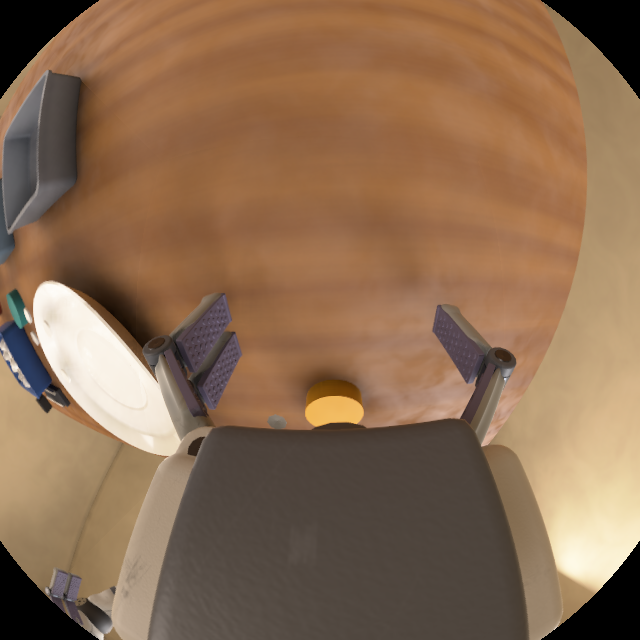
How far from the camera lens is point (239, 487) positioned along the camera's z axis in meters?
0.016

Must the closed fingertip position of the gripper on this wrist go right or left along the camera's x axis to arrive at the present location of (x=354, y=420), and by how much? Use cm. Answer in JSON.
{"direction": "right", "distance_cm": 2.1}

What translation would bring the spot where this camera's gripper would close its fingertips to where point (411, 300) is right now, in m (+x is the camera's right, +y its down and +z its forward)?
(0.053, -0.014, 0.015)

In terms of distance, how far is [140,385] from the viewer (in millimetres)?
198

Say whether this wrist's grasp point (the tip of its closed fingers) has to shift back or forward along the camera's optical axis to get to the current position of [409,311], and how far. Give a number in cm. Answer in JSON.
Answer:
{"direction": "forward", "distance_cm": 1.9}

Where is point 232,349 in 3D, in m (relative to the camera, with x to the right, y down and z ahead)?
(-0.052, 0.017, 0.131)

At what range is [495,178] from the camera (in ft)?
0.329

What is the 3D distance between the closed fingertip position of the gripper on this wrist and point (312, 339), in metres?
0.038

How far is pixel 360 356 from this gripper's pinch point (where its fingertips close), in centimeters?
5.2

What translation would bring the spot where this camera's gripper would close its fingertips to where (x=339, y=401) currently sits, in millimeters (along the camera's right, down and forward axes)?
(7, 62, 39)

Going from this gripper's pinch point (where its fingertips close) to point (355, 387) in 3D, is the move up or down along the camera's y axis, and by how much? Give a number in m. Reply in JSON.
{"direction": "down", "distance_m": 0.054}

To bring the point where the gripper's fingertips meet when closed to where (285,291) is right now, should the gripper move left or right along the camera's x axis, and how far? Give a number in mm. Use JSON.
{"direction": "left", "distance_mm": 30}

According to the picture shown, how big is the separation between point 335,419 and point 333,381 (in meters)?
0.035

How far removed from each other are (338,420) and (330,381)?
36 millimetres

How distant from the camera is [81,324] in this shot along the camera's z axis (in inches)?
6.22

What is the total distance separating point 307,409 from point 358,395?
42 mm

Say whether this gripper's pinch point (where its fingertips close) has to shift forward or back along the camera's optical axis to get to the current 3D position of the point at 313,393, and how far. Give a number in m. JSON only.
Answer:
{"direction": "forward", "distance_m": 0.048}

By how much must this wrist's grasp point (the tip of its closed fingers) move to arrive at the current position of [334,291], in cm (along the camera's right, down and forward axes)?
(0.1, -1.9, 1.4)

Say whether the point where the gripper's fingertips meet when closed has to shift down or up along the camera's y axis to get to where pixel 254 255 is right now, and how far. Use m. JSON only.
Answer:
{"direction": "up", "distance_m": 0.040}

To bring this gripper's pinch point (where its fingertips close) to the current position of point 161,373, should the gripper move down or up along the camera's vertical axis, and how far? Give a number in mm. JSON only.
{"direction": "down", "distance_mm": 19}
